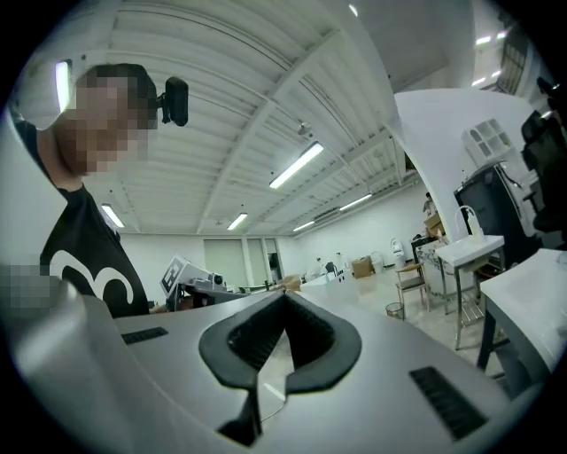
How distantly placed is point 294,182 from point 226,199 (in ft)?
5.63

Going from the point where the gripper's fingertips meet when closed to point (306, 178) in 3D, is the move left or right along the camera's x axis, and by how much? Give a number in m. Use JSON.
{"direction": "right", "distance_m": 0.499}

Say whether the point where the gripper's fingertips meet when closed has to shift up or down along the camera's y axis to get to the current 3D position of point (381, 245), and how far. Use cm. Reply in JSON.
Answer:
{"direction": "down", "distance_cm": 69.3}

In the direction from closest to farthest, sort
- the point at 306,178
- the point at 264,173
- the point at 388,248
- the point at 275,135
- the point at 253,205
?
the point at 275,135, the point at 264,173, the point at 306,178, the point at 253,205, the point at 388,248

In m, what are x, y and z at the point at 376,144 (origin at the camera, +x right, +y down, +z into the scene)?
(1.698, -1.514, 1.992)

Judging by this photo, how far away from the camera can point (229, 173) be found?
2023 mm

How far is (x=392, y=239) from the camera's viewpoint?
13.630 feet

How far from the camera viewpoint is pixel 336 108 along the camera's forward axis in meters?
1.47

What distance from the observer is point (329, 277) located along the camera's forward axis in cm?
315.5

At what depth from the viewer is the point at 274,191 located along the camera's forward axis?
327.8 centimetres

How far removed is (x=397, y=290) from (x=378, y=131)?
322.8 centimetres

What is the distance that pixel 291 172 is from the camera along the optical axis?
85.69 inches

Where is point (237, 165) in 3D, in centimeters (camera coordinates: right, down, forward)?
(-84.8, -107.6, 218.7)

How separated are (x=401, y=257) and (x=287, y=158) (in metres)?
4.85

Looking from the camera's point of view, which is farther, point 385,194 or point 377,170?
point 385,194

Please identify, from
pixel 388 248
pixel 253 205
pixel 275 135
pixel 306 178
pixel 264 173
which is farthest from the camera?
pixel 388 248

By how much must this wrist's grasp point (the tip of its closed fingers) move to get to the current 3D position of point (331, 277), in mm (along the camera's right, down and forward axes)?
(1161, 1229, 2999)

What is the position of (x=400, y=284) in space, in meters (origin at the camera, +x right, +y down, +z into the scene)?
(1.482, 0.758, 1.330)

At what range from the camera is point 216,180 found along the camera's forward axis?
7.661 feet

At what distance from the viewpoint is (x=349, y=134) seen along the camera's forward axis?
193.5 cm

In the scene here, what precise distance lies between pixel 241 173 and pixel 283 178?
830 mm

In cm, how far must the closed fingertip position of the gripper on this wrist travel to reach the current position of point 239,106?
194.8

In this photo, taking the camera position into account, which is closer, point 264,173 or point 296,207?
point 264,173

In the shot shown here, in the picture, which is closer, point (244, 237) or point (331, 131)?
point (331, 131)

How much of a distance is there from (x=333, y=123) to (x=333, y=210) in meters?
3.68

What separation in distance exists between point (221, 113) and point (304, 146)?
1396 mm

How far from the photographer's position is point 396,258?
384.3 cm
